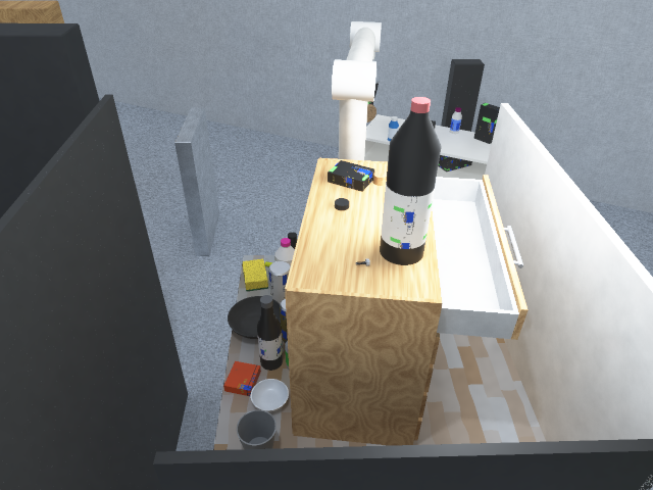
The range offset of the box @ <351, 176> beyond the bottle @ <409, 187> is 0.32 m.
The z-distance from the camera to the sponge @ <255, 275> is 1.59 m.
Straight-line distance, the box @ <351, 176> to the sponge @ <255, 275>: 0.56 m.
In this photo, of point <231, 266> and point <564, 462>, the one closer to the camera is point <564, 462>.
